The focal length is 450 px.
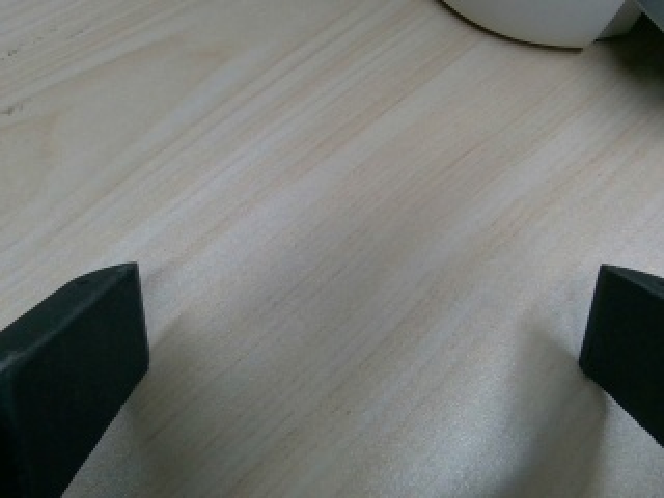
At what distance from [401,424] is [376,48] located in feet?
0.36

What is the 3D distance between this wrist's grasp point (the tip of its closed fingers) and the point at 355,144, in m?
0.04

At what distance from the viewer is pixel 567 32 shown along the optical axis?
13.5 centimetres

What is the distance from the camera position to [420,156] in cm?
12.4

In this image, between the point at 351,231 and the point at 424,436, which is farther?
the point at 351,231

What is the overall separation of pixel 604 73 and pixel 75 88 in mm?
162

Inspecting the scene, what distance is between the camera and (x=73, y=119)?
5.05 inches

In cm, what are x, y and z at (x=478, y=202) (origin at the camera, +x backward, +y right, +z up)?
(-11.8, 3.8, 1.2)

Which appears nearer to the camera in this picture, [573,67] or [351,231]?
[351,231]

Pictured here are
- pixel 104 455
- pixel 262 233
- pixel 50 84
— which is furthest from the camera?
pixel 50 84

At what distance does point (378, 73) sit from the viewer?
0.452 feet

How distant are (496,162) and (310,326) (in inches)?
2.68

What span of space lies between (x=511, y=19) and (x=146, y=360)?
138 mm

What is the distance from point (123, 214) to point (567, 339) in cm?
11.2

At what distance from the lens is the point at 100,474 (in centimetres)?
8.9

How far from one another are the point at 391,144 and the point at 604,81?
0.07 metres

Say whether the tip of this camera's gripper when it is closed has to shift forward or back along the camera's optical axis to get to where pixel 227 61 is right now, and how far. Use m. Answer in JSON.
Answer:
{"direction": "forward", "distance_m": 0.026}

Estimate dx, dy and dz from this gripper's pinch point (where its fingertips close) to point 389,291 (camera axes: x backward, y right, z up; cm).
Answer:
(0.7, 0.6, -0.3)

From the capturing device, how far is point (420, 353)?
0.10m

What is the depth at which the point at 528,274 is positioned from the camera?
0.11 meters

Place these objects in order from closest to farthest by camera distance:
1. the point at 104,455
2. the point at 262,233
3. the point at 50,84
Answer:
the point at 104,455 < the point at 262,233 < the point at 50,84

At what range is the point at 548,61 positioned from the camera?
141 millimetres

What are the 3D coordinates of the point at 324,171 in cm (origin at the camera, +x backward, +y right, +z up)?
(-12.2, -0.2, 2.1)

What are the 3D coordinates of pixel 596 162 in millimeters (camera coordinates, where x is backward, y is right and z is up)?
(-124, 73, 24)

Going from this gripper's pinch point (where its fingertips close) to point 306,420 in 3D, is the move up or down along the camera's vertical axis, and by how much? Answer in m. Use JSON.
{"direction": "down", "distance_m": 0.028}

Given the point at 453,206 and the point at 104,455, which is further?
the point at 453,206

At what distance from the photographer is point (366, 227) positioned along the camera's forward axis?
0.375 feet
